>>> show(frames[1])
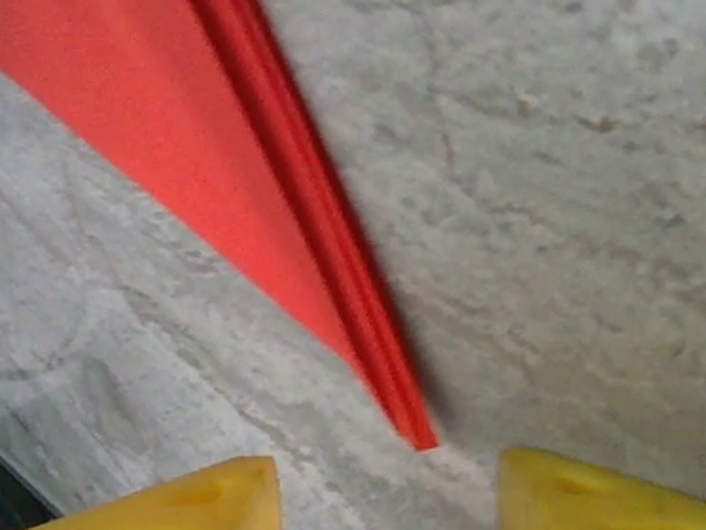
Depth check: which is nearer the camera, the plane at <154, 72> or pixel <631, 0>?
pixel <631, 0>
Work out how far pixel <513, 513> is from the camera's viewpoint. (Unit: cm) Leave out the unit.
8.5
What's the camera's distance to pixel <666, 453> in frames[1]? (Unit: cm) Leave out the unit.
7.6
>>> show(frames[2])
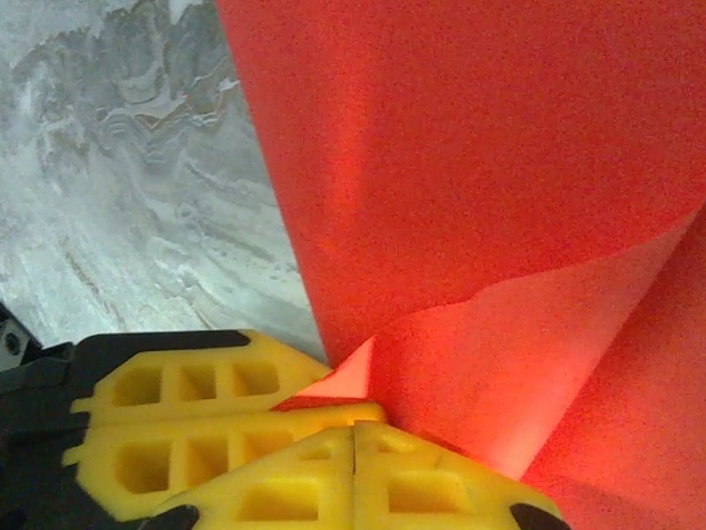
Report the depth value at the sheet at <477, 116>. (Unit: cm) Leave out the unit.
8.9
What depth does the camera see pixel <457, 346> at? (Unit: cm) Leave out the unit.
10.2
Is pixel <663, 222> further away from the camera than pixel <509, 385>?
no
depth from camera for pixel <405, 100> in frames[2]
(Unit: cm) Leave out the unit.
10.0
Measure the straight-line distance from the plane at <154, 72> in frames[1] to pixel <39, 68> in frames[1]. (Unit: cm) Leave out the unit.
4.8
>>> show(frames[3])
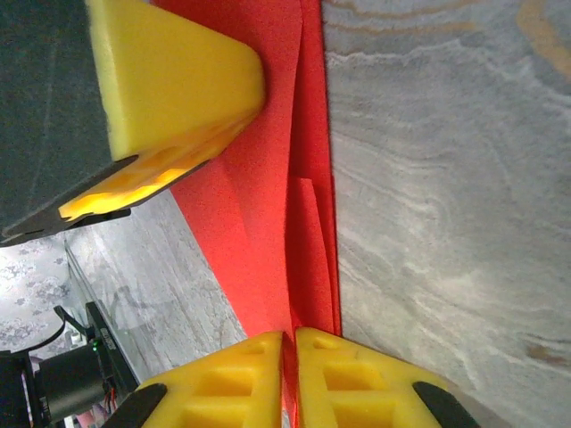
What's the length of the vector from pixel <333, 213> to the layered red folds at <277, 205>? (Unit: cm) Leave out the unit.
1.7
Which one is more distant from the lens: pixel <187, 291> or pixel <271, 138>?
pixel <187, 291>
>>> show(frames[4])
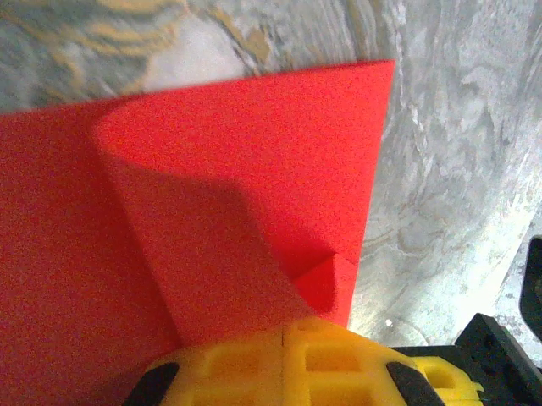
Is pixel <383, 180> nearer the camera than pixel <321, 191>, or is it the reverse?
pixel <321, 191>
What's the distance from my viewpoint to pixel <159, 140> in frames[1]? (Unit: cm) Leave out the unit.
12.5
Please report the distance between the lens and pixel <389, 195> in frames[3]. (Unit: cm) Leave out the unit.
6.9
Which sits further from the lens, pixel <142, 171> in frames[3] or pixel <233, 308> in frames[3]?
pixel <233, 308> in frames[3]
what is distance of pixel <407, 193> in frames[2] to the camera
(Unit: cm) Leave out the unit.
10.5
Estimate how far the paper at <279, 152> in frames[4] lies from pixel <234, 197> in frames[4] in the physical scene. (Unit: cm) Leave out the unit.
1.3
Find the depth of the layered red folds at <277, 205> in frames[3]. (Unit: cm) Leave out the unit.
9.2
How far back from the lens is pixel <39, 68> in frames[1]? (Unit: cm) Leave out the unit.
15.0
